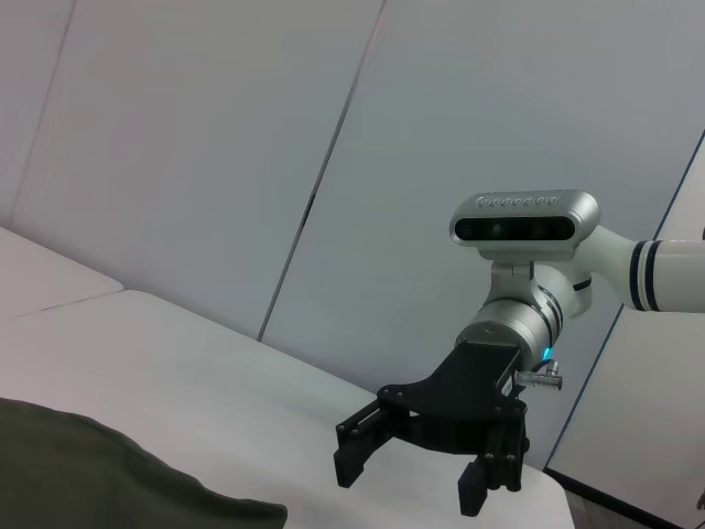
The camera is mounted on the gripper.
Can you tell how much farther the camera is from the surface at 627,338 than from the surface at 291,352? roughly 47.8 inches
Do you think the surface at 359,494 or the surface at 420,263 is closer to the camera? the surface at 359,494
Say the depth of the surface at 194,95. roughly 33.2 inches
Given 70 inches, is the surface at 375,308 nearer the camera than that? (yes/no) yes
Depth of the surface at 164,123 from the viewer? roughly 33.7 inches
how far is the surface at 420,263 from the surface at 194,95 in real life roughly 13.8 inches
